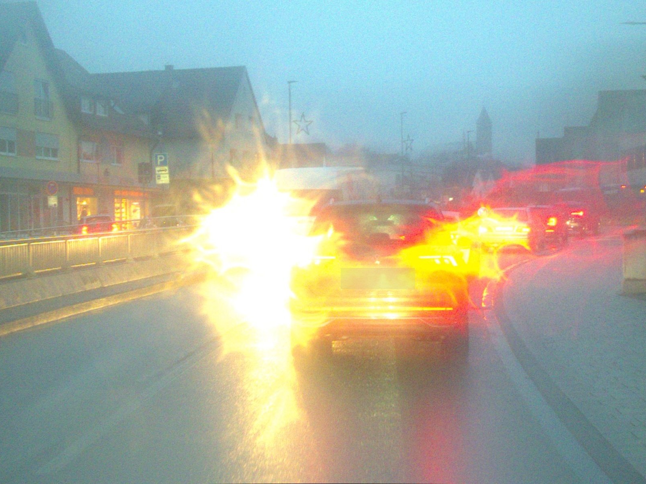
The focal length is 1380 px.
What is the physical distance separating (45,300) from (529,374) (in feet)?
37.1

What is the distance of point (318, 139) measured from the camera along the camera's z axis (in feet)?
42.9

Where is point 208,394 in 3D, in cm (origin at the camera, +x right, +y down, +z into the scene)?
(-99, 130, 1187)

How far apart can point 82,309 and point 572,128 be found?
848cm

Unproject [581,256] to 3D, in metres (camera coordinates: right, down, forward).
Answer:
(4.31, 0.24, 23.10)

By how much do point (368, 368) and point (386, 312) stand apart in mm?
561

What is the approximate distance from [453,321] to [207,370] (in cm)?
240

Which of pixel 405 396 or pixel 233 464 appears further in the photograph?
pixel 405 396

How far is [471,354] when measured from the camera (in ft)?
42.7

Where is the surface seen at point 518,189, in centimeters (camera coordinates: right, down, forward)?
(823, -219, 5827)

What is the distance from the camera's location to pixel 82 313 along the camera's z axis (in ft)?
69.8

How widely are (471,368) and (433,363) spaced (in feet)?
1.27

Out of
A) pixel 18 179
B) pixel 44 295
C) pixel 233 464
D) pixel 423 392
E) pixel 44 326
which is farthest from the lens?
pixel 18 179

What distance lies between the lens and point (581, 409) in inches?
422

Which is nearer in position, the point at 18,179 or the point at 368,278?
the point at 368,278

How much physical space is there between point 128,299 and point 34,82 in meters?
49.3

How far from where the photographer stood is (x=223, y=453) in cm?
903

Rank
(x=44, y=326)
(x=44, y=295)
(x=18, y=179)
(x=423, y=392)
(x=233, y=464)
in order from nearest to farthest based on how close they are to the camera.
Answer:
(x=233, y=464) < (x=423, y=392) < (x=44, y=326) < (x=44, y=295) < (x=18, y=179)

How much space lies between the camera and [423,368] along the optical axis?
13.1 meters

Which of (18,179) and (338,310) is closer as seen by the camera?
(338,310)

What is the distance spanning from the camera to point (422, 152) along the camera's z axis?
43.1ft

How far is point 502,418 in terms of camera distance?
34.7ft

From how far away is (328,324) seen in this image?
517 inches
